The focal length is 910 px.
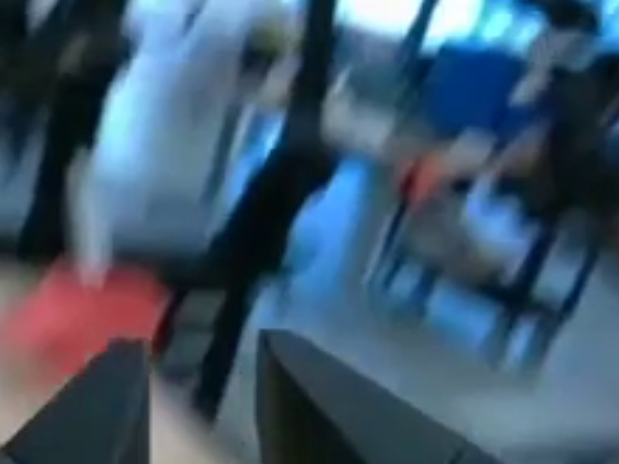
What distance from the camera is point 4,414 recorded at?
20.97 inches

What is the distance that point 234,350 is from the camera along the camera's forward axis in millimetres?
954

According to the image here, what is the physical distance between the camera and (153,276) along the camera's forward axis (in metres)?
0.869

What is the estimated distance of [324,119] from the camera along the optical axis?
92.2 centimetres

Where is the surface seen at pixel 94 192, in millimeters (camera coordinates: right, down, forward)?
(-188, -34, 773)

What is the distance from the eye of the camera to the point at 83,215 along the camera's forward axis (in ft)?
2.490

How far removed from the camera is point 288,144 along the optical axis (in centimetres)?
92.5

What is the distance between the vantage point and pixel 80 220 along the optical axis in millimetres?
758

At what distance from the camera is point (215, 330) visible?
930 millimetres

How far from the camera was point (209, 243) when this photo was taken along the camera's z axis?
0.944 metres
